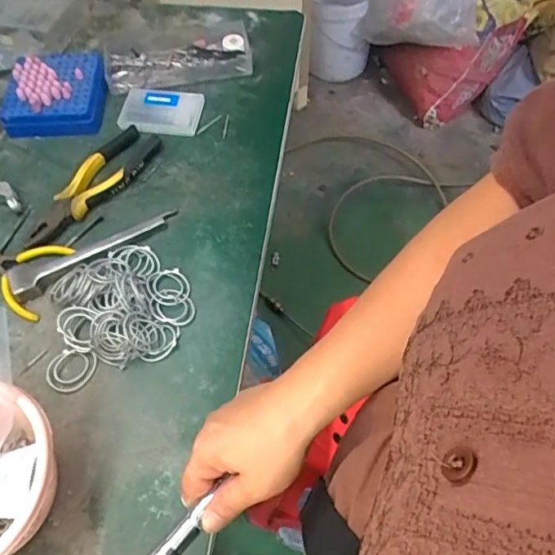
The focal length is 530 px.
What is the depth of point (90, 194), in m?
0.61
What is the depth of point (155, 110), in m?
0.68
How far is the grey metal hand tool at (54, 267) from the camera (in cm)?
57.4
